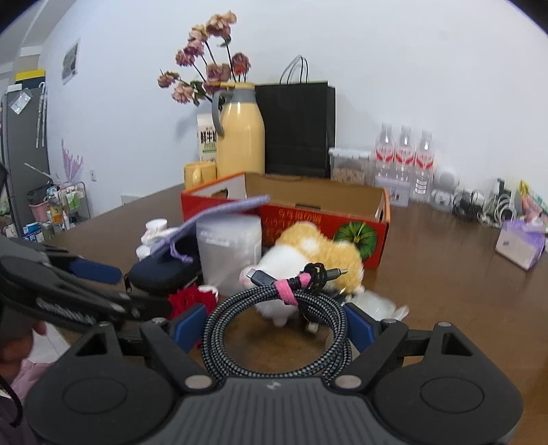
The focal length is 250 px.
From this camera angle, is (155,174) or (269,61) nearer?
(269,61)

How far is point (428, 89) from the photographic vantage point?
55.3 centimetres

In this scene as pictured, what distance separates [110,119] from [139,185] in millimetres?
494

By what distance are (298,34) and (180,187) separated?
26.13 inches

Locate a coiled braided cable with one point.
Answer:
(274, 308)

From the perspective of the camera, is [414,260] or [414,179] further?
[414,179]

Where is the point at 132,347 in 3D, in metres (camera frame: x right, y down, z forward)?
(-0.051, 0.036, 0.077)

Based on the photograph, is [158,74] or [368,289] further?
[158,74]

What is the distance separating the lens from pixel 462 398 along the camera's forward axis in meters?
0.040

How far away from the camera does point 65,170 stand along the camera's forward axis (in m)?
1.598

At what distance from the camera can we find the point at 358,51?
0.591 m

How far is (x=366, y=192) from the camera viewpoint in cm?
49.5

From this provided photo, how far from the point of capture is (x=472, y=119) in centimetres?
52.5

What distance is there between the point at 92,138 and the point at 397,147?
1776 millimetres

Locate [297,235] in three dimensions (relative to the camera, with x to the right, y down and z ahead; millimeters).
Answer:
(24, -12, 264)

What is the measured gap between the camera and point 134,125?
42.74 inches

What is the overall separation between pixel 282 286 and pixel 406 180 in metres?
0.672

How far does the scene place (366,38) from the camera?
0.558 metres
